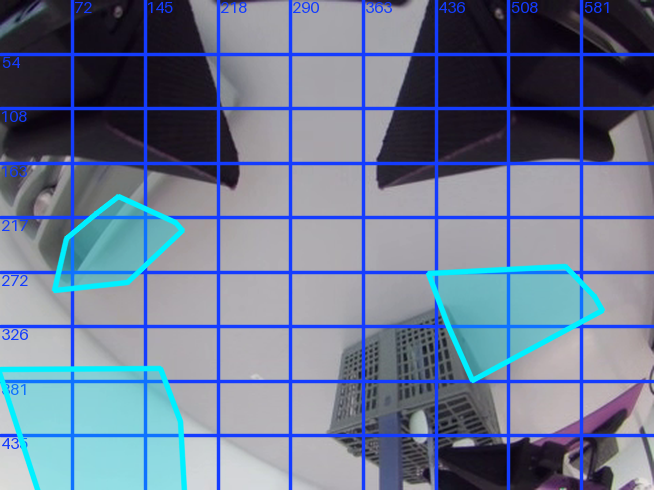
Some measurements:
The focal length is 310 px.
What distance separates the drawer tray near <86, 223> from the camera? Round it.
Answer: 32 cm
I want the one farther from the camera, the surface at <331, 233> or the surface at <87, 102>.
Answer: The surface at <331, 233>
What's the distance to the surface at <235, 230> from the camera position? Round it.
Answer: 31 cm
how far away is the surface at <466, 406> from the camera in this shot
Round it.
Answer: 23 cm
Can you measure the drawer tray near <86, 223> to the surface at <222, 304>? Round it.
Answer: 22 cm
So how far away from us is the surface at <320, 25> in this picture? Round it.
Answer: 21 cm
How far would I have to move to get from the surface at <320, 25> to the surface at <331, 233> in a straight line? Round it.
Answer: 19 cm
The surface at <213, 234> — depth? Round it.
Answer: 31 cm
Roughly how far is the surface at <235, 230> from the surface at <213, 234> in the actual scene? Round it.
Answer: 3 cm
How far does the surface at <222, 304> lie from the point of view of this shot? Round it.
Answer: 36 cm
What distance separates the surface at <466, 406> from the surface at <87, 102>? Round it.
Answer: 31 cm
